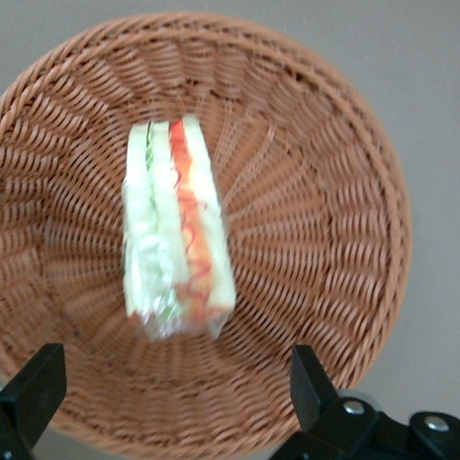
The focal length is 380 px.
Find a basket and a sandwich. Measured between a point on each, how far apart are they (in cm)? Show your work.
Basket: at (335, 183), depth ≈ 27.2 cm
Sandwich: at (175, 232), depth ≈ 19.0 cm
Difference across the image ≈ 11.2 cm
Depth difference = 27.2 - 19.0 = 8.2 cm
Total distance = sqrt(difference across the image^2 + depth difference^2) = sqrt(11.2^2 + 8.2^2) = 13.9 cm
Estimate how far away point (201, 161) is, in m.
0.230
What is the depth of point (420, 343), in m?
0.310
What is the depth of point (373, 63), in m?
0.284
